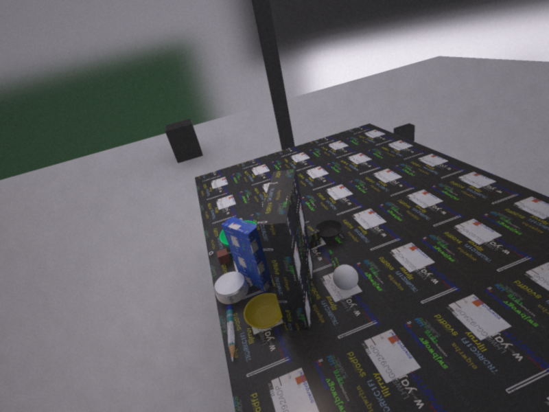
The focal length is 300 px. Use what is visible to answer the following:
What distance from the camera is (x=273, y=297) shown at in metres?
0.72

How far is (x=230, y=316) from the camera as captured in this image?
27.88 inches

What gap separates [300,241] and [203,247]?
5.003 feet

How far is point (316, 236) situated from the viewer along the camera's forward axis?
0.86 metres

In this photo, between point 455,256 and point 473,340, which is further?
point 455,256

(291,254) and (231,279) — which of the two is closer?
(291,254)

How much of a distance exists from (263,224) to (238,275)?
32.0 centimetres

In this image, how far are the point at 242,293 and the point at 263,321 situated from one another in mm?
95

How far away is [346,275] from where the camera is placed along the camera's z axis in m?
0.69

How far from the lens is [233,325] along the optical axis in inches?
27.28

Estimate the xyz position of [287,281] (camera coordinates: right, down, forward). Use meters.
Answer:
(0.024, 0.144, 0.580)

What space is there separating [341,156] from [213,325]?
1.01 m

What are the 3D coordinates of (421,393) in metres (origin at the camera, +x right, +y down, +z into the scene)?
(0.245, 0.313, 0.510)

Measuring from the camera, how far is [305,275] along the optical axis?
0.66 metres

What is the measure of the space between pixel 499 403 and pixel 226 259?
25.96 inches

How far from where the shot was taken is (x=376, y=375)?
0.55 meters

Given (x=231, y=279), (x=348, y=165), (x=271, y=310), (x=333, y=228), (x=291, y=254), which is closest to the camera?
(x=291, y=254)

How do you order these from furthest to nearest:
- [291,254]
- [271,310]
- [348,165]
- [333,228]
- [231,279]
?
[348,165] > [333,228] > [231,279] > [271,310] > [291,254]

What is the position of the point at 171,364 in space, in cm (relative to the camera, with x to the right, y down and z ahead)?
(-45.7, 70.7, 135.6)

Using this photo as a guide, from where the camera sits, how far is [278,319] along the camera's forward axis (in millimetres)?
660

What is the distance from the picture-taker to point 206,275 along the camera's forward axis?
1.81m

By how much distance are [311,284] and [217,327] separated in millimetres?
916

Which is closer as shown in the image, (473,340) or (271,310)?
(473,340)
